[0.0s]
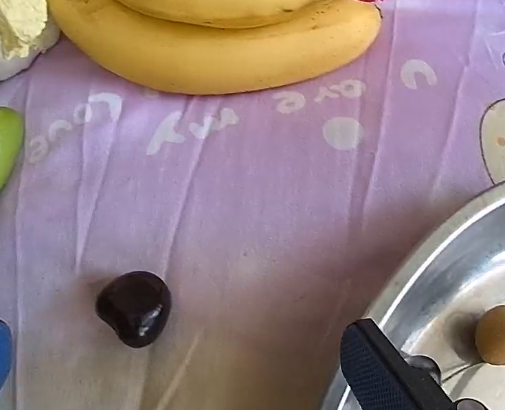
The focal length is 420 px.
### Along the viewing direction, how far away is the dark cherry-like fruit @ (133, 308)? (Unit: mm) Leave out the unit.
155

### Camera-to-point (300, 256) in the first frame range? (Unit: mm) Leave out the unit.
175

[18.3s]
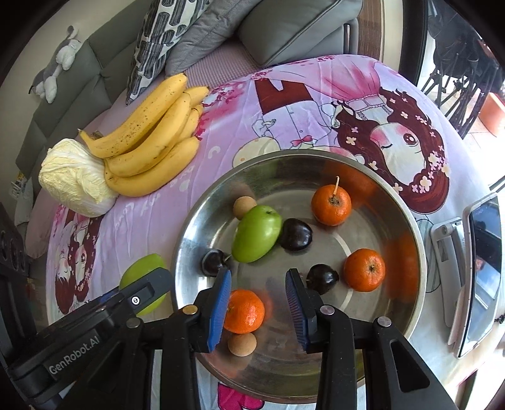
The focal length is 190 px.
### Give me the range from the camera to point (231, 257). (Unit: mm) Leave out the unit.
200

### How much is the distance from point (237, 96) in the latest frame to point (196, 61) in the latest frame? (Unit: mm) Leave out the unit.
270

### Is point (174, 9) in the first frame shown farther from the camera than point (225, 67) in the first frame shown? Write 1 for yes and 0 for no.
0

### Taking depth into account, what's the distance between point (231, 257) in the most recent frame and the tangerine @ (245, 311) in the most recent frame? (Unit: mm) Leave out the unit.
66

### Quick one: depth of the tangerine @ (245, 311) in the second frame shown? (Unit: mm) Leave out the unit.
148

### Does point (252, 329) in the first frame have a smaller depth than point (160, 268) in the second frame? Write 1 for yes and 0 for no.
0

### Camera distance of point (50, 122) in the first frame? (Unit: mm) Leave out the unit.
200

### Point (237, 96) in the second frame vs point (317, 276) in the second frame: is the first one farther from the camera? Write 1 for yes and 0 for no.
1

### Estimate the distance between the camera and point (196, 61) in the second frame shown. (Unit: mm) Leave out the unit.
379

